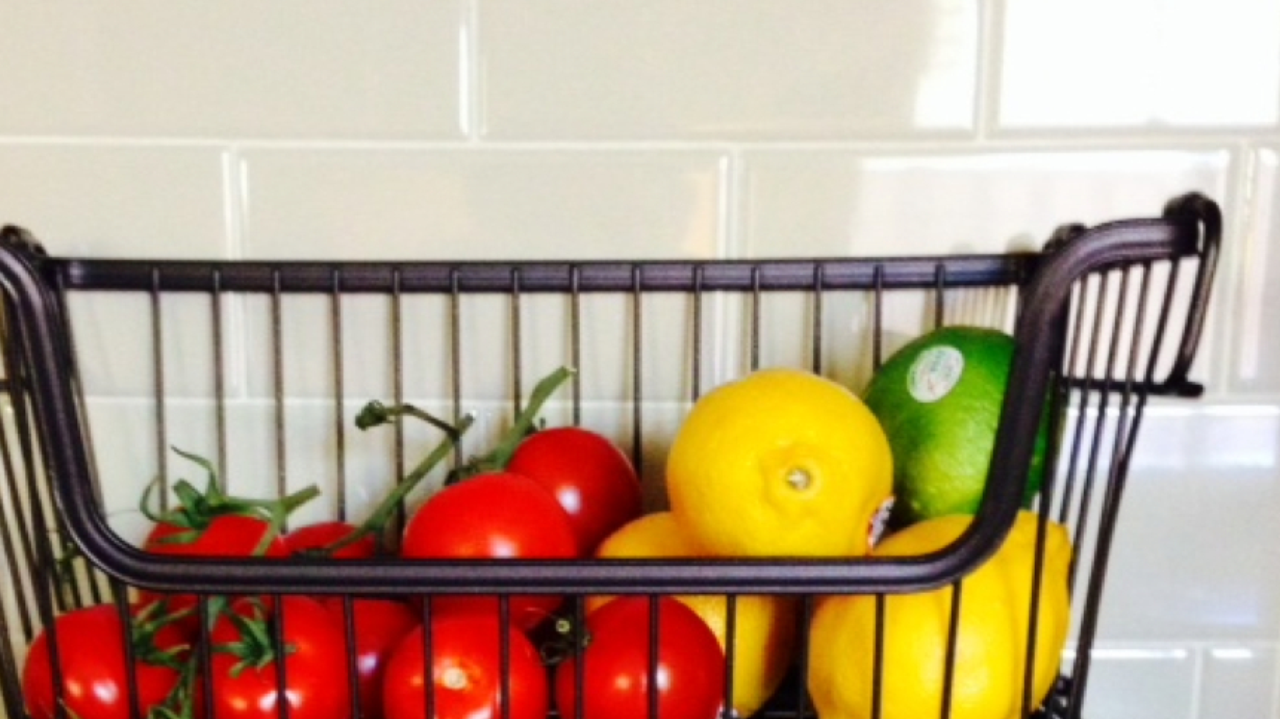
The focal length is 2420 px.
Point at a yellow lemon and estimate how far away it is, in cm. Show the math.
Position in the image: (929, 645)
Edge pixels: (819, 716), (1066, 574)
Apparent size = √((1066 - 819)² + (716 - 574)²) = 285 px
Physical size ≈ 7.3 cm
Distance = focal length × physical size / apparent size = 2420 × 7.3 / 285 = 62.0 cm
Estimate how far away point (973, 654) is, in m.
0.619
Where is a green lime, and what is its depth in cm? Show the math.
Position in the image: (946, 419)
Edge pixels: (938, 514), (953, 327)
Apparent size = √((953 - 938)² + (514 - 327)²) = 188 px
Physical size ≈ 5.2 cm
Distance = focal length × physical size / apparent size = 2420 × 5.2 / 188 = 66.9 cm
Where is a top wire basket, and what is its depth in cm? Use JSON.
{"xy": [474, 351], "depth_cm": 73.8}
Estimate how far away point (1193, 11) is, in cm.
71.4
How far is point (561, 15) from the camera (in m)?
0.721
